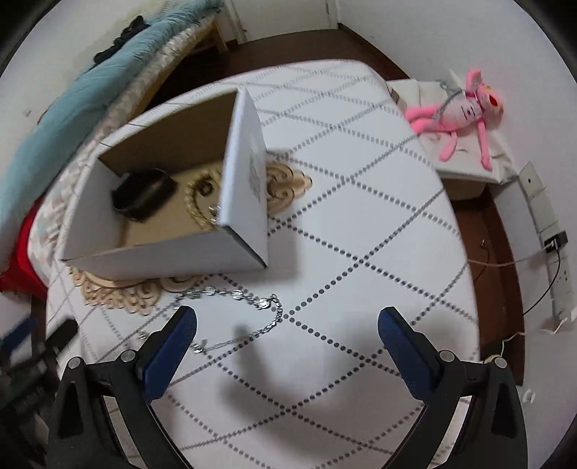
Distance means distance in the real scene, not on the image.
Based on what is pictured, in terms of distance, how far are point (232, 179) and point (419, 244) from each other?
0.133 metres

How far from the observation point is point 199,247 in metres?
0.109

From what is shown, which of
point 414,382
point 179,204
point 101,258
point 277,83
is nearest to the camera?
point 414,382

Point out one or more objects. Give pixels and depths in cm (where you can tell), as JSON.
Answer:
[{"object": "open cardboard box", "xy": [245, 170], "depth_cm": 12.0}, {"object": "beaded bracelet", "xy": [198, 202]}, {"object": "silver chain necklace", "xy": [248, 310]}, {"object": "teal quilt", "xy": [71, 97]}, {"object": "table", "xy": [360, 224], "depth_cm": 15.6}, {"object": "black band", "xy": [144, 193]}]

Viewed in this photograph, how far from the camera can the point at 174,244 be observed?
103mm

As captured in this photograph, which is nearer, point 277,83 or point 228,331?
point 228,331

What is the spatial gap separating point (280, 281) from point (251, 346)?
5.0 cm

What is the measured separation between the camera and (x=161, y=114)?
280 millimetres

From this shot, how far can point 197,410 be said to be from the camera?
12.7cm

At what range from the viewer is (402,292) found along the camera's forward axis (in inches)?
5.25

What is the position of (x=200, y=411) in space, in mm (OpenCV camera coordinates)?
(-67, 128, 126)

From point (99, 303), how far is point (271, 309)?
0.662ft

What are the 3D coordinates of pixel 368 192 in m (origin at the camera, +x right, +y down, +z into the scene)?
(0.064, -0.041, 0.163)

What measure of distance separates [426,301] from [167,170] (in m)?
0.262

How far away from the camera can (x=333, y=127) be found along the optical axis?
0.194 m

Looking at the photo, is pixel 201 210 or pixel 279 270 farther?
pixel 201 210

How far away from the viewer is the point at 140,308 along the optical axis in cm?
16.5

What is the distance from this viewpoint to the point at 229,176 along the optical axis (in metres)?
0.100
